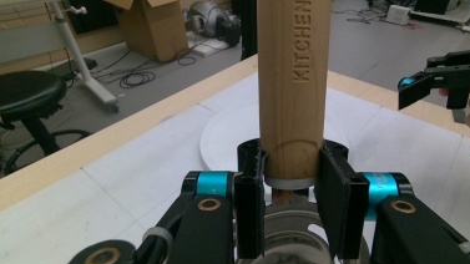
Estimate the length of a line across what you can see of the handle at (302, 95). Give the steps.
True size ≈ 2.2 cm
Opposite edges: (259, 95), (326, 95)
Apparent size = 326 - 259 = 67 px
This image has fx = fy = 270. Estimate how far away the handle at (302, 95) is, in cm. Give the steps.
Distance from the camera = focal length · true size / apparent size = 270 · 2.2 / 67 = 8.9 cm
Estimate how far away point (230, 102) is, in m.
0.476
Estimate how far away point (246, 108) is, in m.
0.446
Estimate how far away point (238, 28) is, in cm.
223.7
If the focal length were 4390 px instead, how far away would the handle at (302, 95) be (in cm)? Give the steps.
Distance from the camera = focal length · true size / apparent size = 4390 · 2.2 / 67 = 144.1 cm
